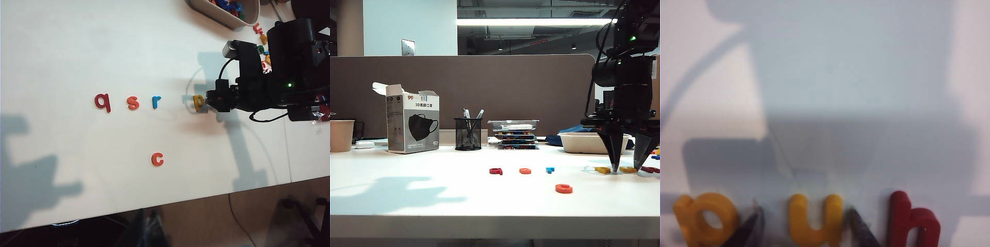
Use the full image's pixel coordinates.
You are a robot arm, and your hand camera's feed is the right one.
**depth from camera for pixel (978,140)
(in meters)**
Close to 0.091 meters.

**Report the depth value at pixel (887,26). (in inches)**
Looks like 3.0 inches.

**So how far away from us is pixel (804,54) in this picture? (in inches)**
Roughly 3.2 inches.

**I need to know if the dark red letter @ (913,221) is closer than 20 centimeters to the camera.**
Yes

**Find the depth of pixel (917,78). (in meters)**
Around 0.083 meters.

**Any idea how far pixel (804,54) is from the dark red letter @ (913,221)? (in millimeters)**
It comes to 79 millimeters.

